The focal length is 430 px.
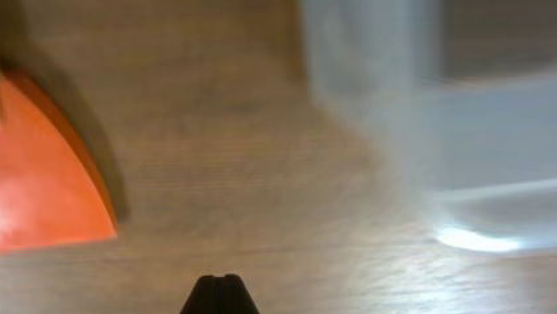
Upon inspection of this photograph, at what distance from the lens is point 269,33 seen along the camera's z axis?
164mm

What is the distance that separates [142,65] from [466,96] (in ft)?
0.435

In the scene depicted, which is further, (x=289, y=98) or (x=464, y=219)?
(x=464, y=219)

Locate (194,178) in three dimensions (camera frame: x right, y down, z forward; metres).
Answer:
(-0.035, 0.009, 0.174)

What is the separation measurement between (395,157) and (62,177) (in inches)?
5.33

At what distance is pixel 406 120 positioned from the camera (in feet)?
0.606

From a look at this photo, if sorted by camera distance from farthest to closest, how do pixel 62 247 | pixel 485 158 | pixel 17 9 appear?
pixel 485 158, pixel 62 247, pixel 17 9

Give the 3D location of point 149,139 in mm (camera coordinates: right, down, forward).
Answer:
(-51, -7, 165)

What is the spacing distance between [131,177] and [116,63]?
0.149ft

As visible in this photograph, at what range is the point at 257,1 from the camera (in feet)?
0.524

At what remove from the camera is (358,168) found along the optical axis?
7.34 inches

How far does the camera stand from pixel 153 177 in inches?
6.69

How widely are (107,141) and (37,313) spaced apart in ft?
0.278

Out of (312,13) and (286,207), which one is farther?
(286,207)

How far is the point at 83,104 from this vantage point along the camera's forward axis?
157 millimetres

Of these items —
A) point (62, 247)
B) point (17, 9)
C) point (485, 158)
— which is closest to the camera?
point (17, 9)

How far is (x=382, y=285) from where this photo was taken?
0.672ft

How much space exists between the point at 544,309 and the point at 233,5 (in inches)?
8.11

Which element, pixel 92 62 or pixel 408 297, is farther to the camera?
pixel 408 297

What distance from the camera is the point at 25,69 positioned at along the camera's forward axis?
0.489 feet

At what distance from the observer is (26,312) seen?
0.175 meters

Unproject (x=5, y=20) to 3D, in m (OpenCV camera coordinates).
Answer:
(-0.099, -0.050, 0.143)
